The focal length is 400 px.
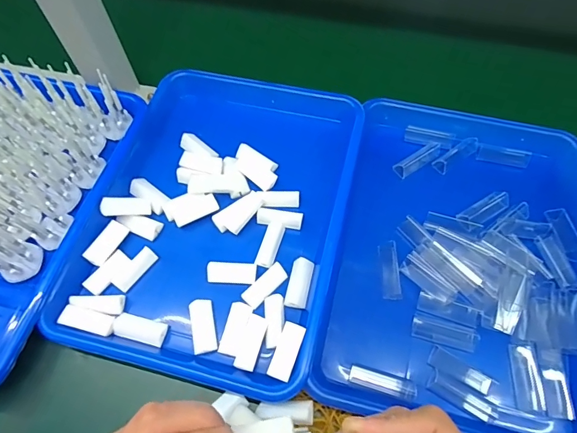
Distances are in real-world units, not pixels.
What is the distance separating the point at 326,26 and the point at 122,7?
0.331m

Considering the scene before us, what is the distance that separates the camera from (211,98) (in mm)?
501

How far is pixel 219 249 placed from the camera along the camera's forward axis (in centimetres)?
40.5

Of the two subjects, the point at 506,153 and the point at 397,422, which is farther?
the point at 506,153

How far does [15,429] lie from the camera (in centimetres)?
34.4

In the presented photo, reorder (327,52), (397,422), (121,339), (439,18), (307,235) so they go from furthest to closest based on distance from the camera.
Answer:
(439,18)
(327,52)
(307,235)
(121,339)
(397,422)

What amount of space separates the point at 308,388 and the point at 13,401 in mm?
257

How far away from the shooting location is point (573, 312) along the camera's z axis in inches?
14.14

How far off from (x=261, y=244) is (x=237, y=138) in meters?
0.153

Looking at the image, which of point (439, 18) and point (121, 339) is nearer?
point (121, 339)

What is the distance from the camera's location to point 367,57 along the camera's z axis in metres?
0.717

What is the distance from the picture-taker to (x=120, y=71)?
475 millimetres

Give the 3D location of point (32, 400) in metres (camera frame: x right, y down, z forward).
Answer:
(-0.223, 0.160, 0.351)

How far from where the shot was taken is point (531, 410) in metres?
0.329

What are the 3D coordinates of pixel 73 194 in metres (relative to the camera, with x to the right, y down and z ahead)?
(-0.226, -0.023, 0.424)

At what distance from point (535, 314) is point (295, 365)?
224mm

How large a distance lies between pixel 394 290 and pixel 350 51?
1.634ft

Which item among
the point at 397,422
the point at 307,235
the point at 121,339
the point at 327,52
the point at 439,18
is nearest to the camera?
the point at 397,422

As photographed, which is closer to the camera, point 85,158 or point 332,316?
point 332,316

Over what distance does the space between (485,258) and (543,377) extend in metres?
0.109

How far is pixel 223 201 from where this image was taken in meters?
0.425

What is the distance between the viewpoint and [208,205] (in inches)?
16.47

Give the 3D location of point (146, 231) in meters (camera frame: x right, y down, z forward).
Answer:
(-0.144, 0.015, 0.409)
